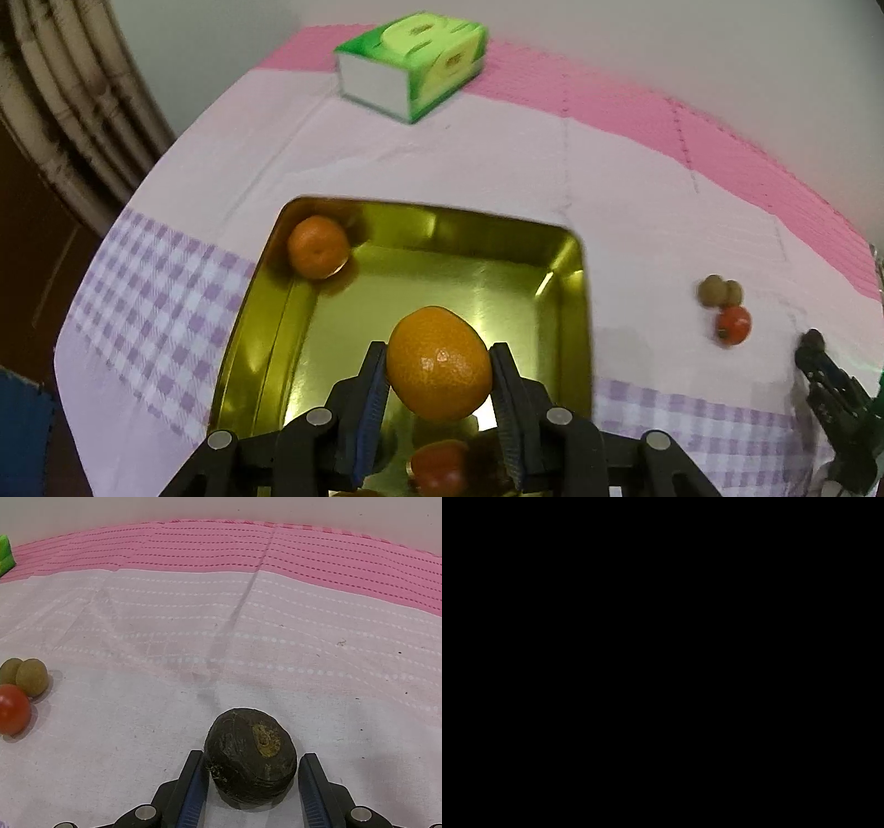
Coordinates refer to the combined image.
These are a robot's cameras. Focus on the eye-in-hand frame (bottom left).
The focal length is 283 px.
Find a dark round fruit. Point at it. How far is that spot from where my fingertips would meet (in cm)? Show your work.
Where the fingertips would meet: pixel (253, 765), depth ≈ 12.9 cm
Dark round fruit: pixel (251, 743), depth ≈ 10.4 cm
Ahead = object depth - fingertip depth = 10.4 - 12.9 = -2.5 cm
Right of the fingertips ≈ -0.1 cm
Down from the fingertips ≈ -1.6 cm
Total distance = √(ahead² + right² + down²) = √((-2.5)² + (-0.1)² + (-1.6)²) = 3.0 cm
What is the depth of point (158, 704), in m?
0.147
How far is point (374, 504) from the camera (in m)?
0.281
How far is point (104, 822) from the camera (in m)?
0.105
